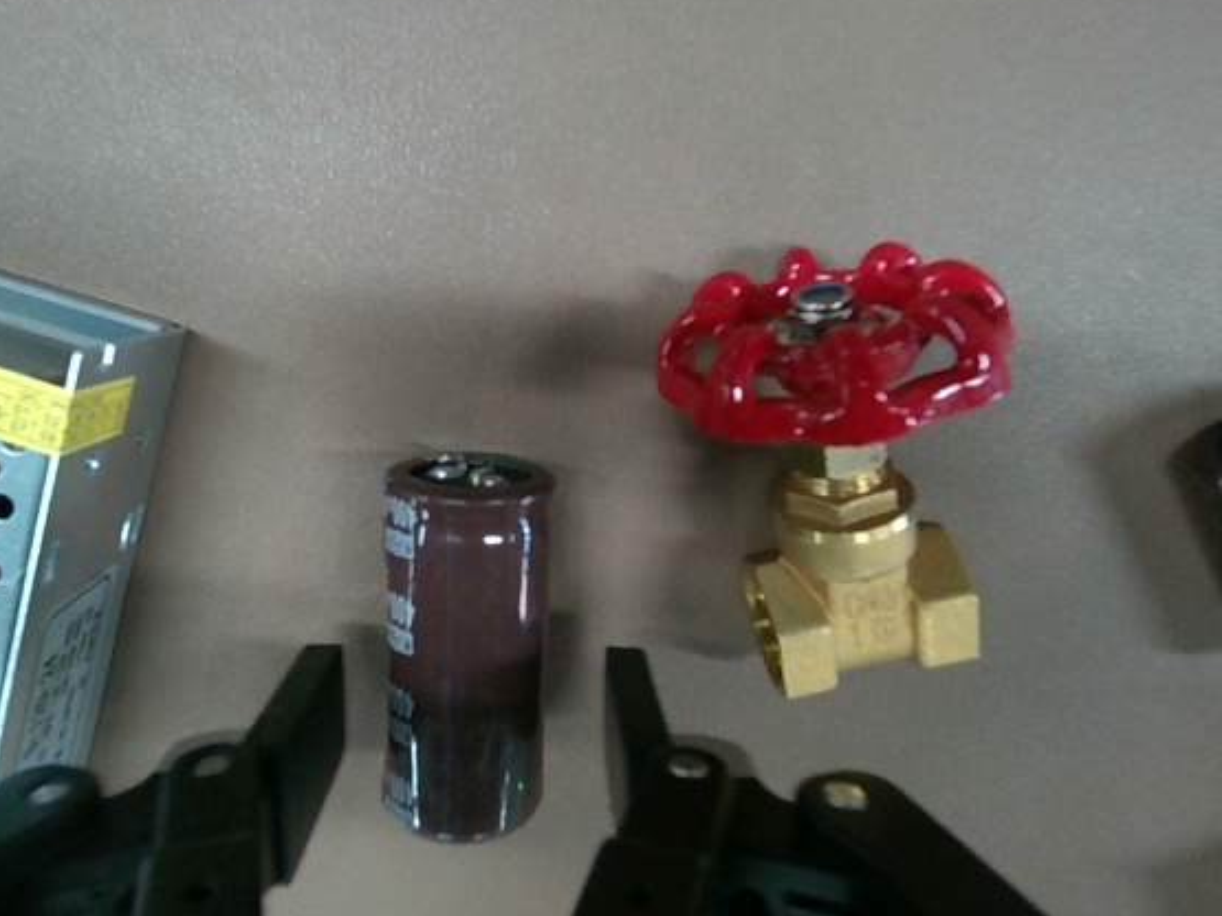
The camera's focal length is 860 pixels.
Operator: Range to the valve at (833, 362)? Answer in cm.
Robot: Approx. 11.7 cm.
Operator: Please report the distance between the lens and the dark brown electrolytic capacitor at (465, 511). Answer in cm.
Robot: Approx. 13.6 cm.
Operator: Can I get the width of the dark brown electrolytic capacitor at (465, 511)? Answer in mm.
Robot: Approx. 26 mm.
